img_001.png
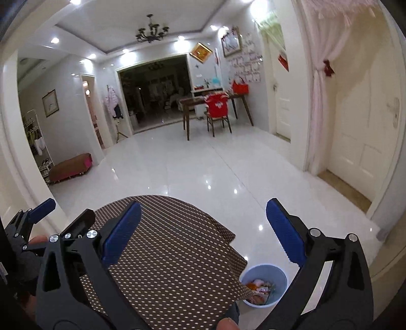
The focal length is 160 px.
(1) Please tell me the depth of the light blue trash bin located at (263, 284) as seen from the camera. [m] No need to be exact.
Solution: Relative to the camera, the light blue trash bin located at (263, 284) sits at a depth of 0.6 metres.
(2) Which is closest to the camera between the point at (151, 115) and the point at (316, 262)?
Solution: The nearer to the camera, of the point at (151, 115) and the point at (316, 262), is the point at (316, 262).
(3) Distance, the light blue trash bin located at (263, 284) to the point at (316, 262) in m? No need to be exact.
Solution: From the light blue trash bin located at (263, 284) to the point at (316, 262) it is 0.9 metres.
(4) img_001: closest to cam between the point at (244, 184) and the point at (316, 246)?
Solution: When the point at (244, 184) and the point at (316, 246) are compared by distance to the camera, the closer is the point at (316, 246).
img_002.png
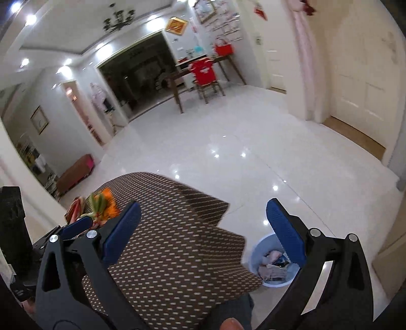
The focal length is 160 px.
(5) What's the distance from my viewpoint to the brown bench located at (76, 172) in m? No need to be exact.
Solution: In this image, the depth of the brown bench located at (76, 172) is roughly 2.5 metres.
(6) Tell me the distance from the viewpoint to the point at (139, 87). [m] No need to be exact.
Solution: In this image, the depth of the point at (139, 87) is roughly 4.4 metres.
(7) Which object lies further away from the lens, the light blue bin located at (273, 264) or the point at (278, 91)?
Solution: Of the light blue bin located at (273, 264) and the point at (278, 91), the one with the larger depth is the point at (278, 91).
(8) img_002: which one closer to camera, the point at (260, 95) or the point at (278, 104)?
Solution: Of the point at (260, 95) and the point at (278, 104), the lower depth value goes to the point at (278, 104).
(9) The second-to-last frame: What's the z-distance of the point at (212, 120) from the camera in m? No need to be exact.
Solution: The distance between the lens and the point at (212, 120) is 3.0 metres.
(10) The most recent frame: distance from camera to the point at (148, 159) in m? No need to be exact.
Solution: The distance from the camera to the point at (148, 159) comes out to 2.1 metres.
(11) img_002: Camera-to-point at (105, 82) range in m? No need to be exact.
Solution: Relative to the camera, the point at (105, 82) sits at a depth of 3.5 metres.
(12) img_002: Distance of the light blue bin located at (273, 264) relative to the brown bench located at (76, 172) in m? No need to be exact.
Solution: A straight line from the brown bench located at (76, 172) to the light blue bin located at (273, 264) would be 3.5 metres long.
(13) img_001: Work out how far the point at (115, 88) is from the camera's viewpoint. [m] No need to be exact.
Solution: The point at (115, 88) lies at roughly 3.7 metres from the camera.
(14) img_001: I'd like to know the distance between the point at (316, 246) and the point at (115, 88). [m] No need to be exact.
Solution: The point at (316, 246) and the point at (115, 88) are 5.0 metres apart.
